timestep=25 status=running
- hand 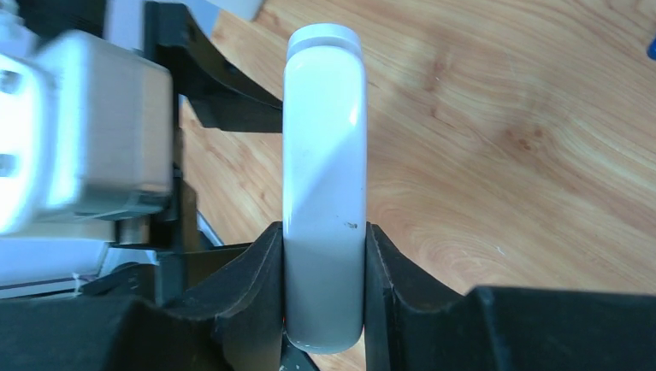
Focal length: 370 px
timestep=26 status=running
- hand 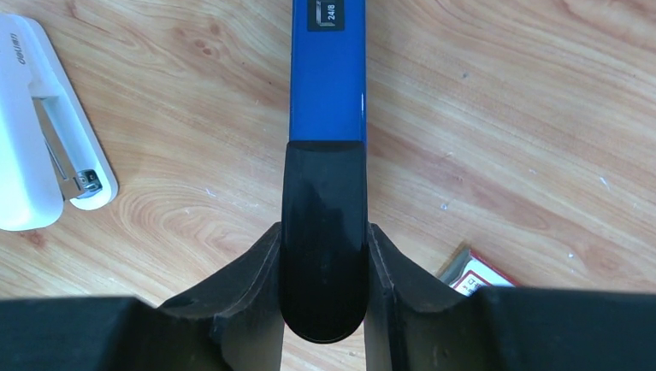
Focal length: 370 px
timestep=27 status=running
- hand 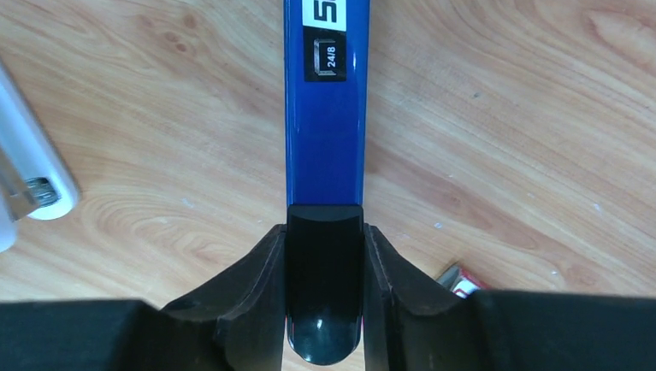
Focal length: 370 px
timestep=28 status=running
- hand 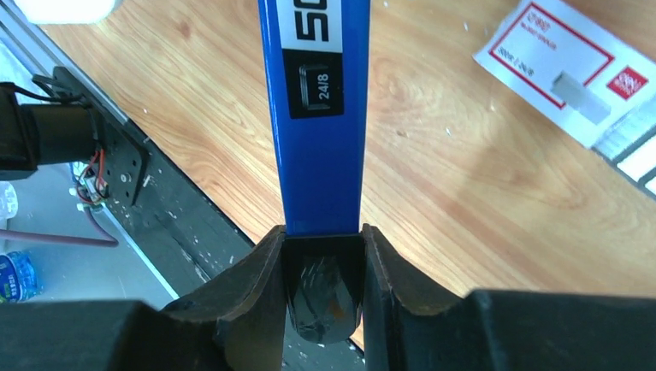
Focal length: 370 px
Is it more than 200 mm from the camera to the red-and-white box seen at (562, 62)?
No.
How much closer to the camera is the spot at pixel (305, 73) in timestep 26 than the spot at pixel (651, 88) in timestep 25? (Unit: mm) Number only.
90
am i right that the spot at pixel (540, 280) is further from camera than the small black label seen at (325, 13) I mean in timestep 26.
Yes.
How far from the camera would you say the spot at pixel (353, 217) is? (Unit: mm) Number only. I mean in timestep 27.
121
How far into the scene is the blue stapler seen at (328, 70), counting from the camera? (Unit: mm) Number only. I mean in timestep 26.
127
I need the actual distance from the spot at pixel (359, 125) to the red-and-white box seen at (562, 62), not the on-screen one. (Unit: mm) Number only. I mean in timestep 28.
120
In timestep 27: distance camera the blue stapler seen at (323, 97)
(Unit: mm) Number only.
115
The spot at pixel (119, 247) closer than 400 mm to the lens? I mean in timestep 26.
Yes.
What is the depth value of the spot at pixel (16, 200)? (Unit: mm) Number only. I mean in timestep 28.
595
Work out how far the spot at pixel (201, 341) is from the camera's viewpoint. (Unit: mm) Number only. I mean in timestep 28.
47
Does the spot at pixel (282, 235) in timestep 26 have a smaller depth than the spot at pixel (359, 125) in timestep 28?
No.
